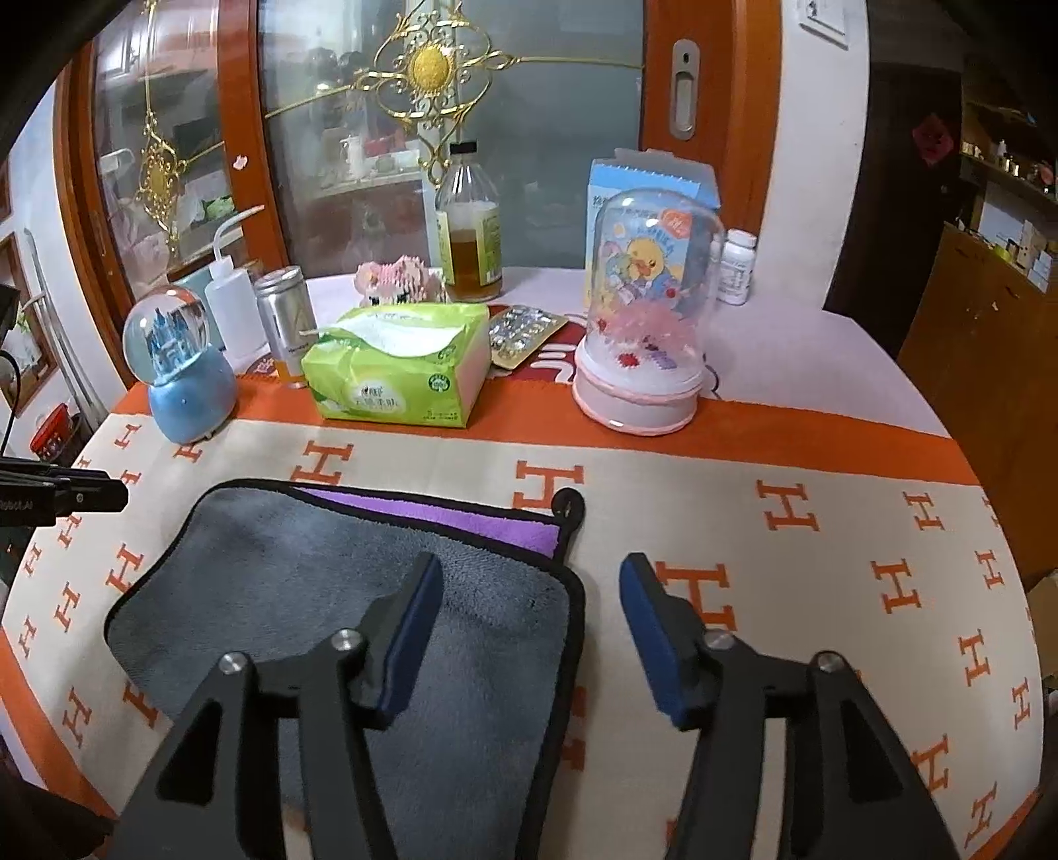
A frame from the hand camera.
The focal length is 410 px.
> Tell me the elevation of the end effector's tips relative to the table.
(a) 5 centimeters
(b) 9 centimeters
b
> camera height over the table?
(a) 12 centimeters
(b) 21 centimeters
b
